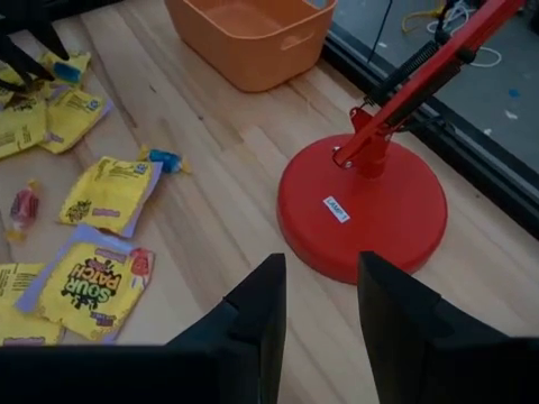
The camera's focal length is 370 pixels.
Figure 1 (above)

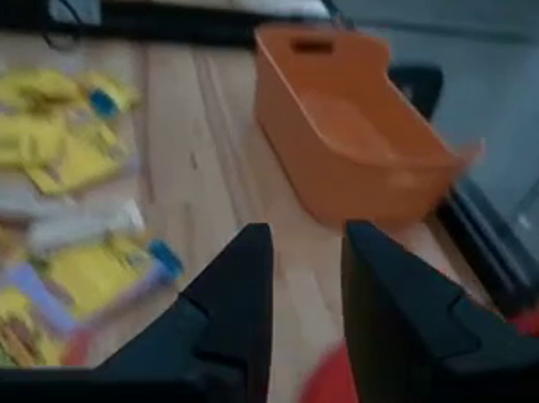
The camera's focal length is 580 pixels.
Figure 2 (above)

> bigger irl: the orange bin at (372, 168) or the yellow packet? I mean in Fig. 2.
The orange bin.
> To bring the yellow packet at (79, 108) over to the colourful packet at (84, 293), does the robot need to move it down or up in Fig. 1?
Down.
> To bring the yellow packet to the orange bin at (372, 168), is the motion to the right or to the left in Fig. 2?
Right.
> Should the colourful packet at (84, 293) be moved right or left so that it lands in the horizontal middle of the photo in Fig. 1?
Right.
